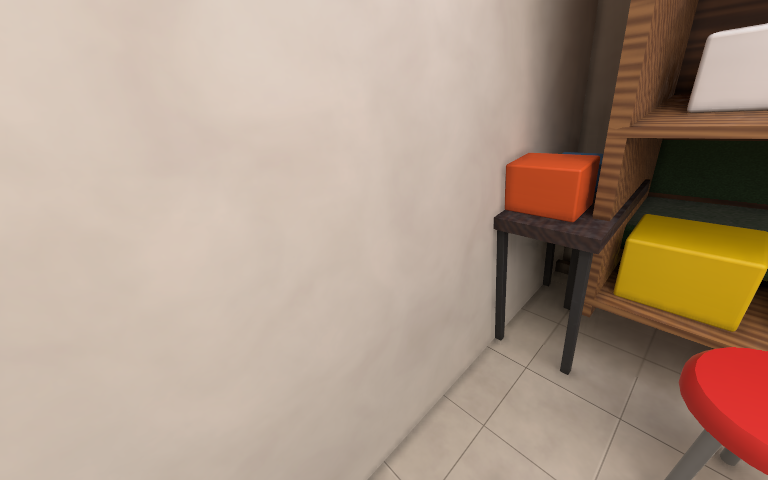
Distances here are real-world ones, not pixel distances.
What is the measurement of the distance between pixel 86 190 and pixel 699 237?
72.33 inches

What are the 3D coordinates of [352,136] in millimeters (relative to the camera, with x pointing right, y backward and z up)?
(-80, -770, 264)

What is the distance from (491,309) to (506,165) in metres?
0.76

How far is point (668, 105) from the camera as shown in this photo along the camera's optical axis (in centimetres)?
125.2

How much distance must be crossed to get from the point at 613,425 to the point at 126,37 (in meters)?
1.90

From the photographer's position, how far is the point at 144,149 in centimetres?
50.5

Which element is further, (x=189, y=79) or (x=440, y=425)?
(x=440, y=425)

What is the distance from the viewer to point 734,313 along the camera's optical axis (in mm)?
1091

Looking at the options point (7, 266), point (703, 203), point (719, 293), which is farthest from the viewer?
point (703, 203)

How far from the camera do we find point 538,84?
4.436 feet

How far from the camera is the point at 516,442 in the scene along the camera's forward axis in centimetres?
125.3

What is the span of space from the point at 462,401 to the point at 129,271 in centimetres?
142.4

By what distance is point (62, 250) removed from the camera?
0.47 m

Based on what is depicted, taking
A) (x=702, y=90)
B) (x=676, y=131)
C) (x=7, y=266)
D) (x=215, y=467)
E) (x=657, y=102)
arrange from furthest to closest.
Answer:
(x=657, y=102)
(x=702, y=90)
(x=676, y=131)
(x=215, y=467)
(x=7, y=266)

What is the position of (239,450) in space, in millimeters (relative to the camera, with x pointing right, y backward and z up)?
(-372, -777, -542)

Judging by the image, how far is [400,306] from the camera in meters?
1.08

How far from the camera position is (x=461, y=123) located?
3.455ft

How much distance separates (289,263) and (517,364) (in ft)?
4.54

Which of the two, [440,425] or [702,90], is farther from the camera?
[440,425]

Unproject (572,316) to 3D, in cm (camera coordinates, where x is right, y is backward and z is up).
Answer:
(83.0, -132.7, -33.7)

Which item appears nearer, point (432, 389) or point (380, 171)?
point (380, 171)

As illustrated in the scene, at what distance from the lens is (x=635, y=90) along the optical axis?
3.221 ft

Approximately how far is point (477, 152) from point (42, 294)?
1.21 metres
